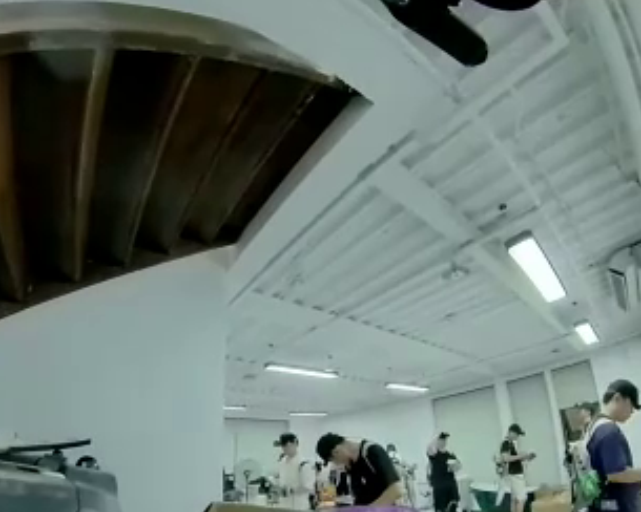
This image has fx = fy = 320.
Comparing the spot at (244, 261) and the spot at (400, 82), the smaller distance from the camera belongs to the spot at (400, 82).
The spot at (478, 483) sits 4.28 meters from the camera.
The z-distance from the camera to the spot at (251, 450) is 4.73 meters.
